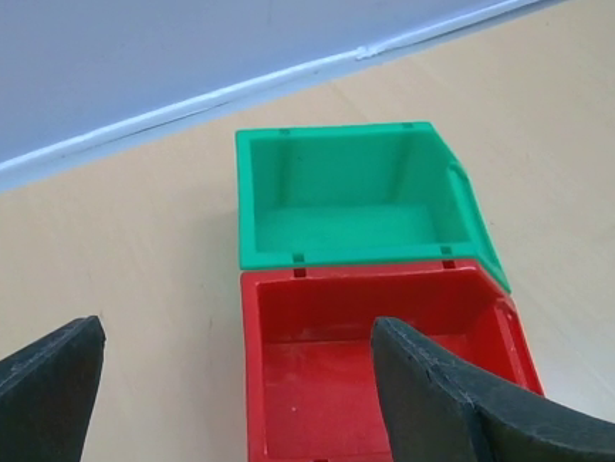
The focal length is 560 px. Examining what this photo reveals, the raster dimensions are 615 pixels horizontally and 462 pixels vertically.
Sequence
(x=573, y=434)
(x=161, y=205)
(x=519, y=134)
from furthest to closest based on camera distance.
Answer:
1. (x=519, y=134)
2. (x=161, y=205)
3. (x=573, y=434)

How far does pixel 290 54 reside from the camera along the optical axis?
1.872ft

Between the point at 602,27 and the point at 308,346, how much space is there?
514 millimetres

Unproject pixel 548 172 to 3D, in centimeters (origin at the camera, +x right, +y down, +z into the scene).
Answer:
(20.6, -4.9, 50.0)

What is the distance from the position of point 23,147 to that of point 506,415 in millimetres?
503

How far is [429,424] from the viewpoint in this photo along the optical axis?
106 millimetres

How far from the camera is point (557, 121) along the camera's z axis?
543mm

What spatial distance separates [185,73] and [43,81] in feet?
0.42

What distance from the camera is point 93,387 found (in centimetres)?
13.6

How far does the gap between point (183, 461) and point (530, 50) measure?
1.748 feet

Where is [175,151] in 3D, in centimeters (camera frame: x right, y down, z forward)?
(-11.9, -7.1, 49.6)

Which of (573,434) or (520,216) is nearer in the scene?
(573,434)

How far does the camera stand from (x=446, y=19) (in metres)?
0.64

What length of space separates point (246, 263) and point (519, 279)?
22.0 cm

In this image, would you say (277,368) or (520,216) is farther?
(520,216)

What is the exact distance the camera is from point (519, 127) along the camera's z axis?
0.54 meters

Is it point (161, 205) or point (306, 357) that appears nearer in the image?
point (306, 357)

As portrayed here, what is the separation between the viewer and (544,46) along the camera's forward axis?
2.032 ft

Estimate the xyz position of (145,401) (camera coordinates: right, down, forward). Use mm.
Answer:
(-106, 111, 349)

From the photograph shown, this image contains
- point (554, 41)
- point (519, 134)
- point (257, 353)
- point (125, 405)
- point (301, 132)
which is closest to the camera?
point (257, 353)

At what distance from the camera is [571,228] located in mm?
461

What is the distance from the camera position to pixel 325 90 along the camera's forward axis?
558 mm
